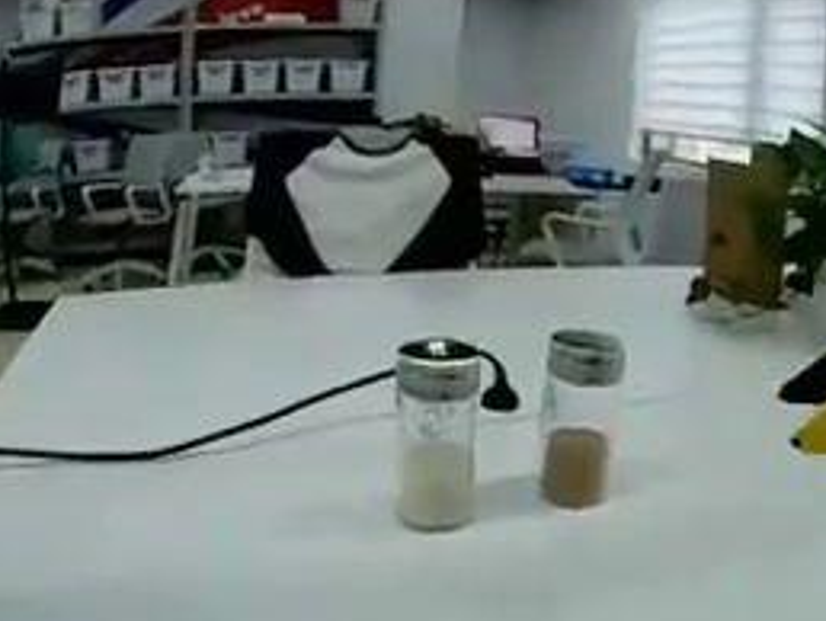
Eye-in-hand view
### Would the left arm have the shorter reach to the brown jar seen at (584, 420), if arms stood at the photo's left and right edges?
no

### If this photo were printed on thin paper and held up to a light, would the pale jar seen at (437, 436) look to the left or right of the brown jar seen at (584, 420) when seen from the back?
right

